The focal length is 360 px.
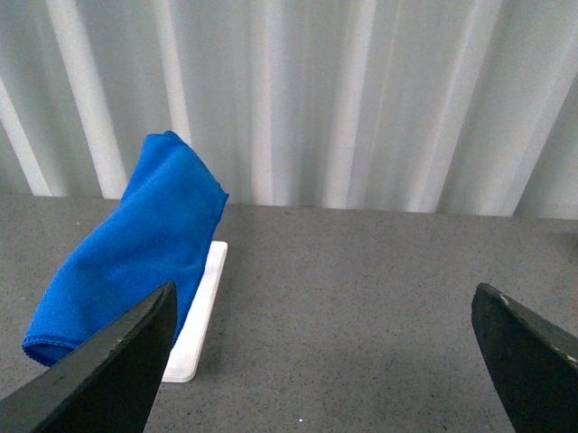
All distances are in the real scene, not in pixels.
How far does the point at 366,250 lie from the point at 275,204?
19.5cm

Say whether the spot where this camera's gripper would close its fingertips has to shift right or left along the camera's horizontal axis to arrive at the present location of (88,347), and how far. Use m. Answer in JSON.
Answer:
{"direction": "left", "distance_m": 0.049}

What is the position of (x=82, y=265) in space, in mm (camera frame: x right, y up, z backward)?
(-158, -34, -275)

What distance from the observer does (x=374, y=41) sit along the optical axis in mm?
539

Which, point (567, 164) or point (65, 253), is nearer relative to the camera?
point (65, 253)

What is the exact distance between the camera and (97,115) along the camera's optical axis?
59.9cm

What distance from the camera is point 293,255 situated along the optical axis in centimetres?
55.9

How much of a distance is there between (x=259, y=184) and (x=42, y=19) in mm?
416

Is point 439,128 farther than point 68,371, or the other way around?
point 439,128

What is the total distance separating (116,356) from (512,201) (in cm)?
74.8

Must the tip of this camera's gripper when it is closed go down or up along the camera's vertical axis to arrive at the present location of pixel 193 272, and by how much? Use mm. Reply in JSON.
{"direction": "down", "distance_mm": 28}

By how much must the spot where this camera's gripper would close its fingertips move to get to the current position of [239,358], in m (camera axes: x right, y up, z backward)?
(-0.063, -0.129, -0.293)

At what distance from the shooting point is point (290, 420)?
1.109 ft

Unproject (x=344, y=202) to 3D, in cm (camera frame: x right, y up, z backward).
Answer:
(10.6, 3.6, -68.4)

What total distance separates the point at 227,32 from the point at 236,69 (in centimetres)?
5.5

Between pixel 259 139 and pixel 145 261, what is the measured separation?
0.354 m

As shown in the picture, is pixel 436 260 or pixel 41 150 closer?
pixel 436 260

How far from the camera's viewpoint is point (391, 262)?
55.3cm

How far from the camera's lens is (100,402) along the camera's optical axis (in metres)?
0.066

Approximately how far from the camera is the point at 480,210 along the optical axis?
681mm

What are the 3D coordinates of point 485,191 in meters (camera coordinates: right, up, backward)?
(0.364, 0.056, -0.663)

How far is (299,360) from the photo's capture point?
396 mm

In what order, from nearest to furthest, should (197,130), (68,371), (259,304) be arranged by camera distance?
(68,371) < (259,304) < (197,130)

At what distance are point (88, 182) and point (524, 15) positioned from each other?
2.616 ft

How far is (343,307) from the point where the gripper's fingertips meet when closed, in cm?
38.0

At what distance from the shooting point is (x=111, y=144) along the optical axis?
632 millimetres

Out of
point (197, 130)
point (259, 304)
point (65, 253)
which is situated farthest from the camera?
point (197, 130)
